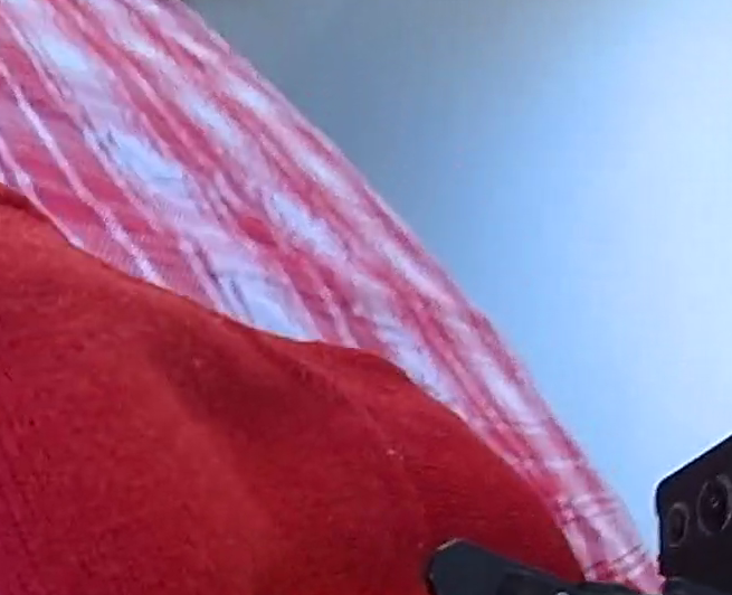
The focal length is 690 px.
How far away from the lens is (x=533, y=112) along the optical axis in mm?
1405

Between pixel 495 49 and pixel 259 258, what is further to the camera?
pixel 495 49

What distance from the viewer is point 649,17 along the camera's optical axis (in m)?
1.298

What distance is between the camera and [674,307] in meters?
1.167

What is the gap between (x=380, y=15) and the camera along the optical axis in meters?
1.660

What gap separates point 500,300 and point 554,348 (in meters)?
0.149

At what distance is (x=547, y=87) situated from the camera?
4.585 feet

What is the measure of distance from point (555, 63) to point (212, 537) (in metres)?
1.482

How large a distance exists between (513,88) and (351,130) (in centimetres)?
41.2

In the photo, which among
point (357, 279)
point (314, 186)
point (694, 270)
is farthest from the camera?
point (694, 270)

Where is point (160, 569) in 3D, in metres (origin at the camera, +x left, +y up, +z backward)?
(0.028, -0.038, -0.088)

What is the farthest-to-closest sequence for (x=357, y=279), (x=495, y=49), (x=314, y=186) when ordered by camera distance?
(x=495, y=49), (x=314, y=186), (x=357, y=279)

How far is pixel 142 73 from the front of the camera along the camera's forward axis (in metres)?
0.576

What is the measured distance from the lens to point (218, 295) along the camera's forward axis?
331 millimetres

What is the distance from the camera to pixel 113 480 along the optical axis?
9.3 cm

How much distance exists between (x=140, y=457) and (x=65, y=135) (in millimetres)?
321

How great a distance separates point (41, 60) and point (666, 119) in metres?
1.169

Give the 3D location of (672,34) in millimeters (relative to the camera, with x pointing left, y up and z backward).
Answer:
(-668, 565, -1262)

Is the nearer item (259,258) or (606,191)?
(259,258)

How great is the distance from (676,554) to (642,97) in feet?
4.049

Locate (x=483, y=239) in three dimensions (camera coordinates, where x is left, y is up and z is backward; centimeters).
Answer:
(-24.4, 12.3, -139.9)

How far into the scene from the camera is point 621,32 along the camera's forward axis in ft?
4.356

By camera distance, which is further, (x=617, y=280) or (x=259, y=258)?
(x=617, y=280)
